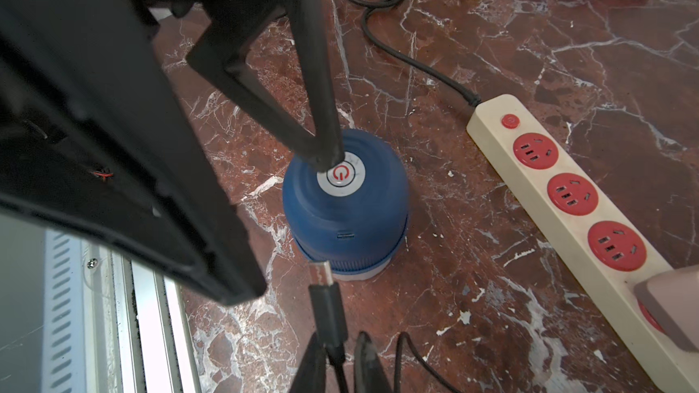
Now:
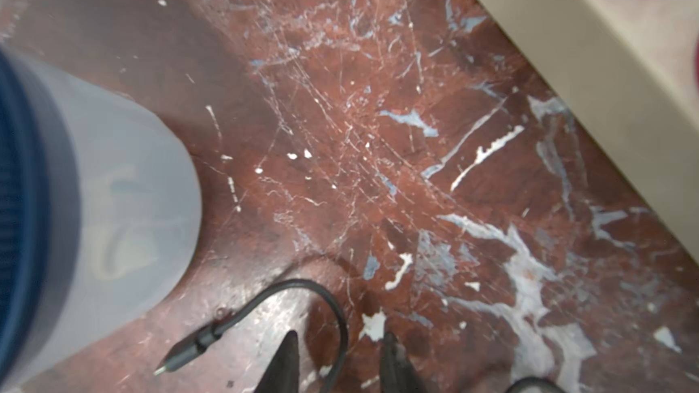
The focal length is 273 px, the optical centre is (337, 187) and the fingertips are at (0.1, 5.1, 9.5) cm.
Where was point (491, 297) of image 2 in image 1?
[520, 317]
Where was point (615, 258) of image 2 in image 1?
[575, 313]
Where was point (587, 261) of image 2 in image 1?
[562, 311]
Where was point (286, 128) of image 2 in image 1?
[433, 223]
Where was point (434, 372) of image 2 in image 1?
[492, 346]
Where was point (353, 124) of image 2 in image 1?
[463, 229]
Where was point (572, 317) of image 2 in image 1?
[556, 335]
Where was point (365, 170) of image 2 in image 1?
[466, 249]
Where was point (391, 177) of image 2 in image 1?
[478, 255]
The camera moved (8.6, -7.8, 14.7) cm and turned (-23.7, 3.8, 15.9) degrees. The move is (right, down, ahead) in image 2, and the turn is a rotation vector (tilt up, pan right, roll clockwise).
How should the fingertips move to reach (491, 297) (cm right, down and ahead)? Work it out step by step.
Same point in image 1: (520, 317)
Lens distortion: small, but non-square pixels can throw off triangulation
Estimated depth: about 9.7 cm
Right of the camera: about 5.5 cm
Down from the camera: about 3.6 cm
Offset = (right, down, depth) - fingertips = (5.5, 3.6, 9.7) - (0.1, 5.1, 9.5) = (5.4, -1.5, 0.2) cm
Between the fingers? no
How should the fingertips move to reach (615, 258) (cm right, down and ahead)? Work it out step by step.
Same point in image 1: (575, 313)
Lens distortion: small, but non-square pixels can throw off triangulation
Estimated depth: about 9.2 cm
Right of the camera: about 9.4 cm
Down from the camera: about 2.2 cm
Offset = (right, down, depth) - fingertips = (9.4, 2.2, 9.2) - (0.1, 5.1, 9.5) = (9.3, -2.9, -0.3) cm
Between the fingers? no
